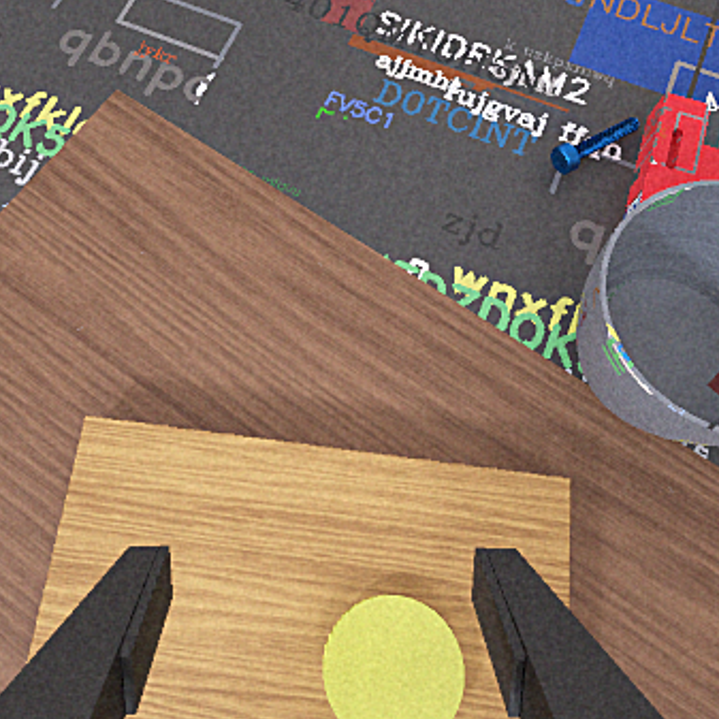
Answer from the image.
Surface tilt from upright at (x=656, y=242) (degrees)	14
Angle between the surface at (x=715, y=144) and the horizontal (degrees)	0
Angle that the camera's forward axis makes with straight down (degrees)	17
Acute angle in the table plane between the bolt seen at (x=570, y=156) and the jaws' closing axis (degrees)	29
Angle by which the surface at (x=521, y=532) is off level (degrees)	0
